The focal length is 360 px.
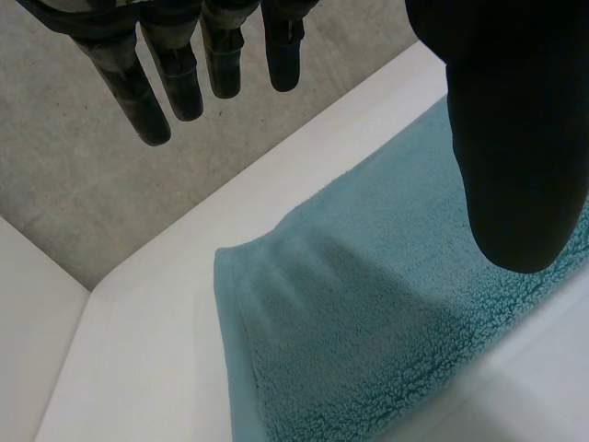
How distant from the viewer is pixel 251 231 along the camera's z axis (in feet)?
1.424

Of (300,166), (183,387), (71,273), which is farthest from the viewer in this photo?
(71,273)

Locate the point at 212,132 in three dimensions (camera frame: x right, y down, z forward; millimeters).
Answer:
(-140, -155, 607)

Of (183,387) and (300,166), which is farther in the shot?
(300,166)

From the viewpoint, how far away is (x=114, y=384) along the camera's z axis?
32.9 cm

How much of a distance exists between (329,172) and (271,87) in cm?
25.2

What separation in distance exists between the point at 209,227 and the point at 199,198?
0.130 m

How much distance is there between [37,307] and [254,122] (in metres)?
0.420

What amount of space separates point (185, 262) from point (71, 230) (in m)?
0.253

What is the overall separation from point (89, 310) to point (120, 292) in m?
0.059

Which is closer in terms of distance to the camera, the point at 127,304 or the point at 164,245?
the point at 127,304

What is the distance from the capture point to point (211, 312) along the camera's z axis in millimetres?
338

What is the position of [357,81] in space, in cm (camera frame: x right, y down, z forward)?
(11.4, -26.3, 66.3)

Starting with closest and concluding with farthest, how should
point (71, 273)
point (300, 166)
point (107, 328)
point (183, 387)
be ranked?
1. point (183, 387)
2. point (107, 328)
3. point (300, 166)
4. point (71, 273)

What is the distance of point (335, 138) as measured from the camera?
523mm

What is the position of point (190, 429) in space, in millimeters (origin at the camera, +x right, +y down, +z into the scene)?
(-69, 136, 237)

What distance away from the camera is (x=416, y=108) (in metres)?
0.451

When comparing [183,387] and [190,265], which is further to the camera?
[190,265]

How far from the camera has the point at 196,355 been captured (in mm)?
297

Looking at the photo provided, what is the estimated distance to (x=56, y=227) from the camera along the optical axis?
573 millimetres

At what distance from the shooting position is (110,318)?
0.455 m

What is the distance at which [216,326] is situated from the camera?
0.316 metres

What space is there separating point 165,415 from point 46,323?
0.300 metres
